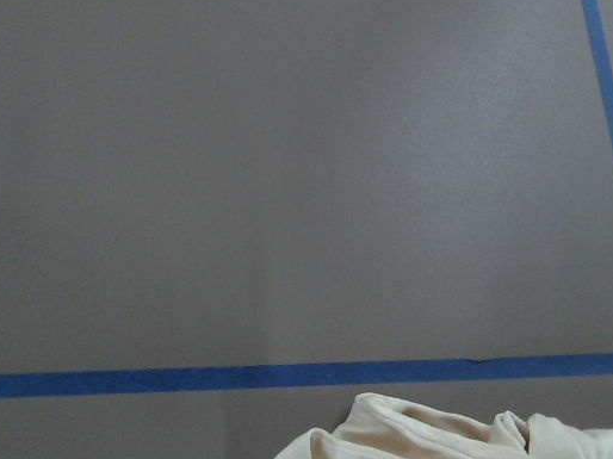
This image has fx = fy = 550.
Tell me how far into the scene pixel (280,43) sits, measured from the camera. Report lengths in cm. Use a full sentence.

The camera is separated from pixel (280,43) by 30.3 cm.

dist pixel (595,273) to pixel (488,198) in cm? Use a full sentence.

The distance of pixel (595,273) from pixel (488,198) is about 6.5 cm.

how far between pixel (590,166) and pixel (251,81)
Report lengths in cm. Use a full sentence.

The straight-line distance between pixel (590,166) and pixel (251,81) is 18.6 cm.

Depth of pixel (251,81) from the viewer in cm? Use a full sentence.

In camera coordinates, pixel (251,81) has a depth of 29.5 cm.

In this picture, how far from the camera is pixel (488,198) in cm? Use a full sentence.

The range from the camera to pixel (488,198) is 28.3 cm.

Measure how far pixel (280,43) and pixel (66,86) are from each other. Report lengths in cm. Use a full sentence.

The estimated distance from pixel (66,86) to pixel (280,43) is 11.2 cm.

